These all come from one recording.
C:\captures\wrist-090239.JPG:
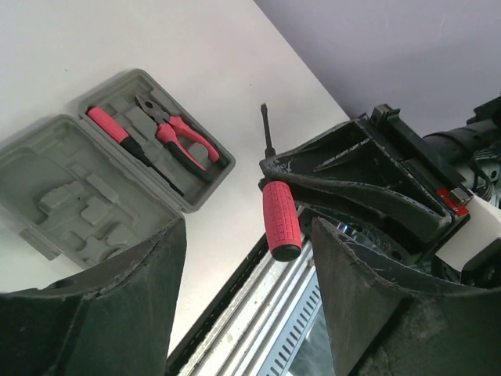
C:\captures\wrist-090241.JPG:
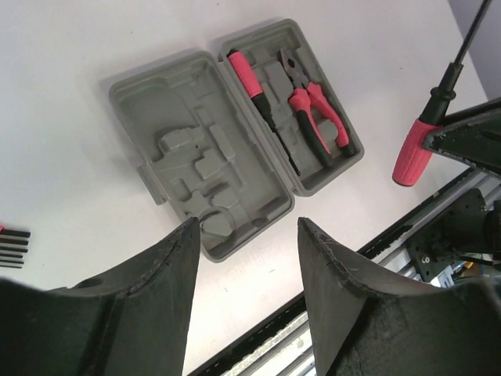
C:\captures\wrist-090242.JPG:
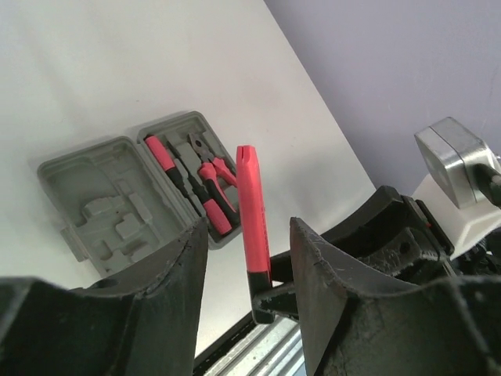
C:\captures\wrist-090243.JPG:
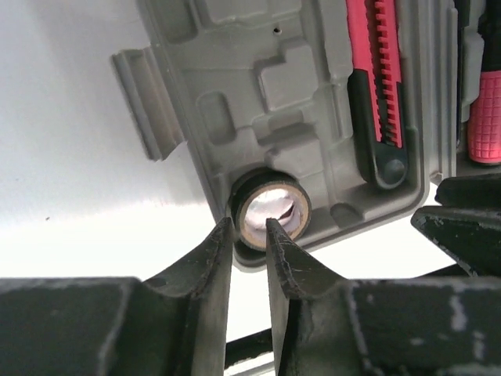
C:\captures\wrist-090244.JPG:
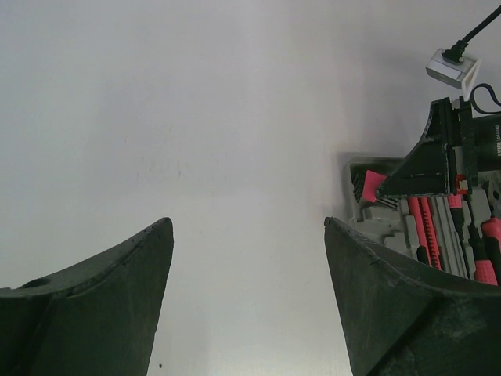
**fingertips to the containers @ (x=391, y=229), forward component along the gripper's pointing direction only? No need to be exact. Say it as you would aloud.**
Twelve centimetres

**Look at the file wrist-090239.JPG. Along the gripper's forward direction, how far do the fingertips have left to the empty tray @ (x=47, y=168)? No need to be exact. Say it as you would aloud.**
Sixteen centimetres

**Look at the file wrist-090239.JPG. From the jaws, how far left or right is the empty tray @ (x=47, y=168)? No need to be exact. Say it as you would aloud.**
Twenty-three centimetres to the left

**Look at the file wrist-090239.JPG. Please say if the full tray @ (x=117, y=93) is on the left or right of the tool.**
Left

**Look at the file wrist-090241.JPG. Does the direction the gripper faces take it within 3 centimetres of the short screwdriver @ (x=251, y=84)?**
No

